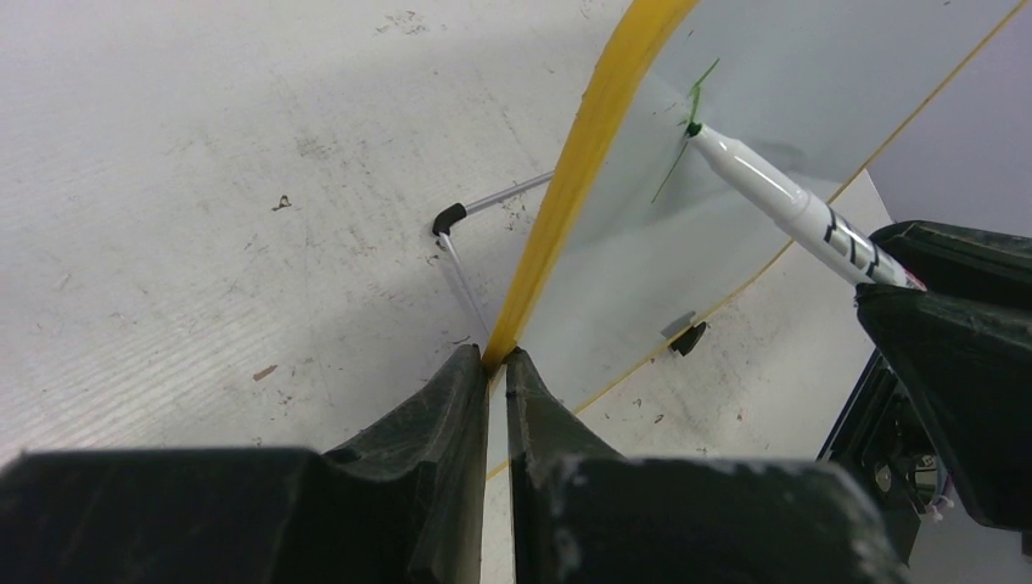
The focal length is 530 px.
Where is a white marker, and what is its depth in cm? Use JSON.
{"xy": [814, 225], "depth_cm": 11.7}
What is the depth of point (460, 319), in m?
0.33
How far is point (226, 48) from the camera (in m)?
0.29
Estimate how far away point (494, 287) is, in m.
0.35
